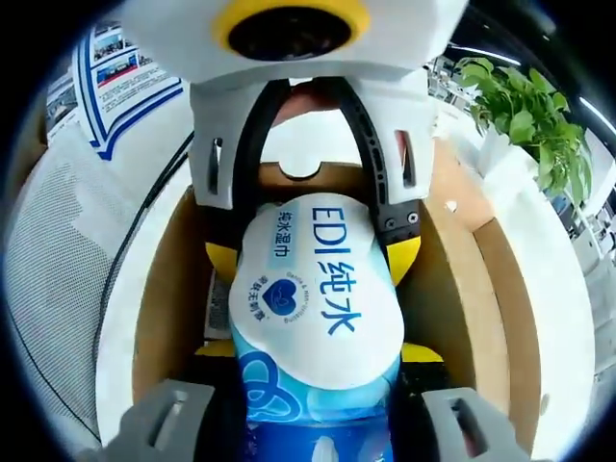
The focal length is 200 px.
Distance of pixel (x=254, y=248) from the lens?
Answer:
9.6 centimeters
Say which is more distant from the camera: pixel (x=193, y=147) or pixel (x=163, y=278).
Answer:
pixel (x=163, y=278)
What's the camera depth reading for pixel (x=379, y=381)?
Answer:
6.2 centimeters
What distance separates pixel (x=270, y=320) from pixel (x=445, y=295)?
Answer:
8.5 centimeters
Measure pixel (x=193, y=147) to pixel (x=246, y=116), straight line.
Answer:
3.0 centimeters
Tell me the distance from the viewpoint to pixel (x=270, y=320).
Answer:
7.3 centimeters
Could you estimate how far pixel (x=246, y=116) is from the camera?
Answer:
6.3 centimeters
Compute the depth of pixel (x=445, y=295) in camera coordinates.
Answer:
8.8 centimeters
